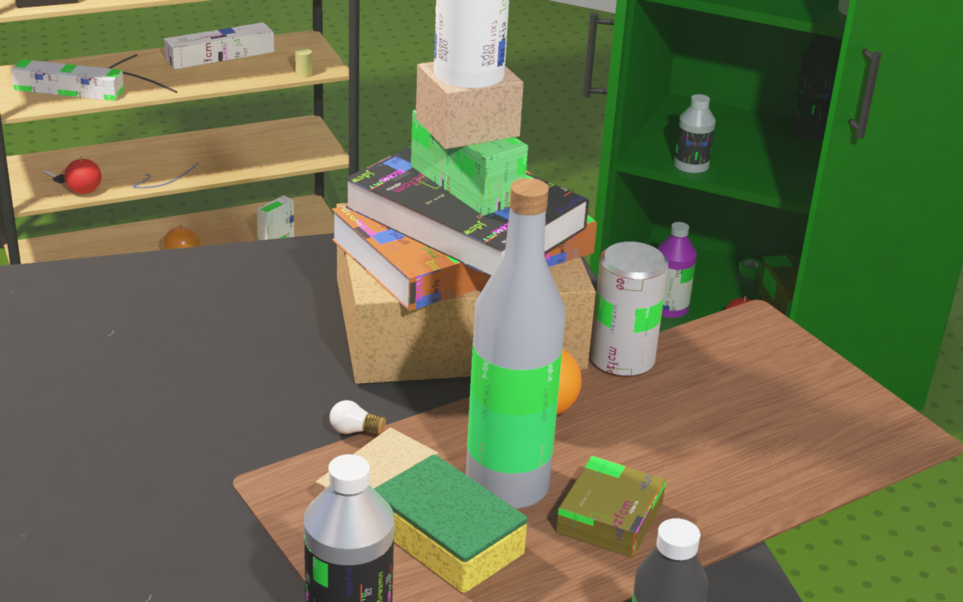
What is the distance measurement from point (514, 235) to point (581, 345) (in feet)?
1.017

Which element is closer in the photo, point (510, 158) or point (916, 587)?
point (510, 158)

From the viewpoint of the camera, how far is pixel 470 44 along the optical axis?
1.374 metres

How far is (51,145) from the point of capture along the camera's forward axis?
10.367 ft

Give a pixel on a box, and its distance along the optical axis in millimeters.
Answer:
(471,168), 1432 millimeters

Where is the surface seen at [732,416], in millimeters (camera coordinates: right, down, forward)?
(242, 111, 1466)

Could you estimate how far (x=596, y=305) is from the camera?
4.895ft

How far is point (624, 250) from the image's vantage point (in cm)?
148.0

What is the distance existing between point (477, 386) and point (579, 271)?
0.836ft

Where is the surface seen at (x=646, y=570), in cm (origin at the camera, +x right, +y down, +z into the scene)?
(12.1, 19.7, 111.5)

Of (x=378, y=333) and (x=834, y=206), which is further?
(x=834, y=206)

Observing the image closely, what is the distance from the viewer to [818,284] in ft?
7.527

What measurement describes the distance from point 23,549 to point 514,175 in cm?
55.5

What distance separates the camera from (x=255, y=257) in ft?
5.485

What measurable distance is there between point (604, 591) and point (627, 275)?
0.329m

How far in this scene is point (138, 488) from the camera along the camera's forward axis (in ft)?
4.393

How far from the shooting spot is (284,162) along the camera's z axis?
108.69 inches

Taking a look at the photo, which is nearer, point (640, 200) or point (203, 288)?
point (203, 288)

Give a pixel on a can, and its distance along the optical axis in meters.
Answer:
(628, 308), 1.463 meters
